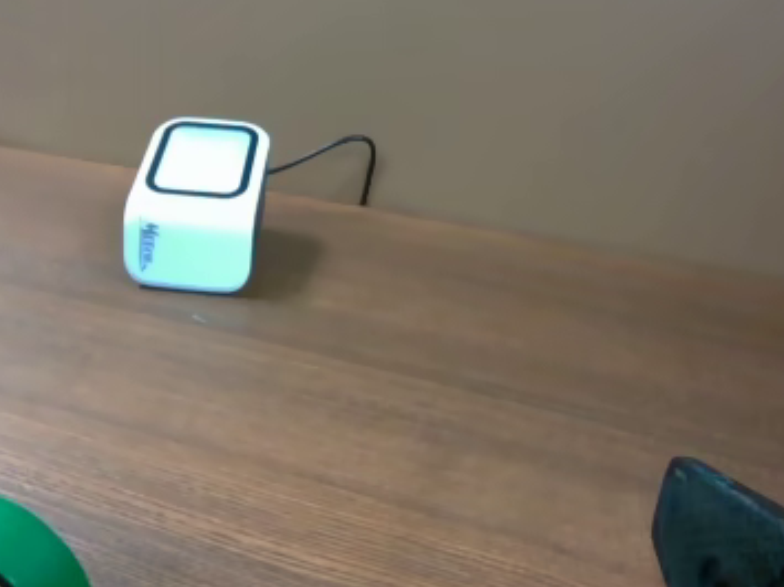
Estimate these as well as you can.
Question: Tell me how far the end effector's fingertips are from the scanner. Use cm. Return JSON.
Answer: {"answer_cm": 40.0}

